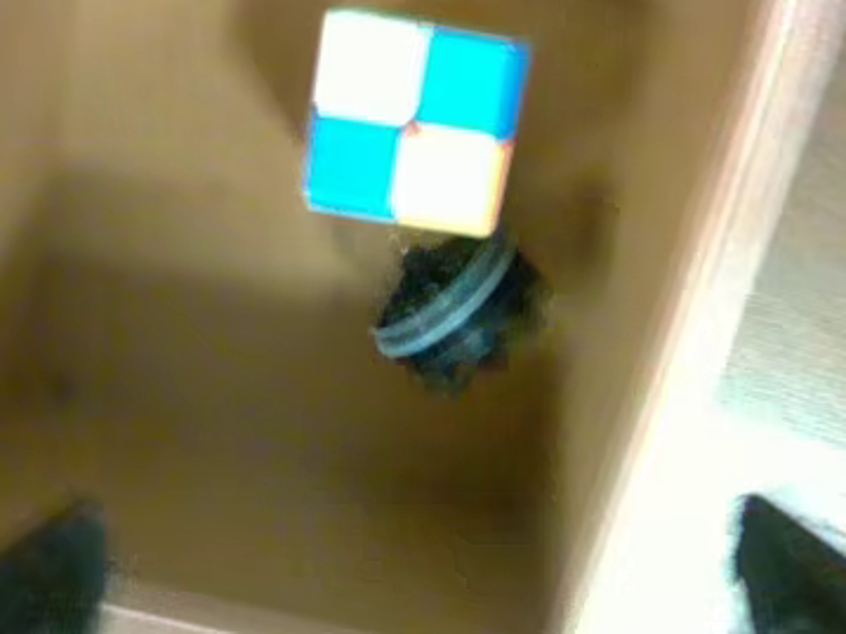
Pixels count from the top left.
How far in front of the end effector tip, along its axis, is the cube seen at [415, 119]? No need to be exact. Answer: 13 cm
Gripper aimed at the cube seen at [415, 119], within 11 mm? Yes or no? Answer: no
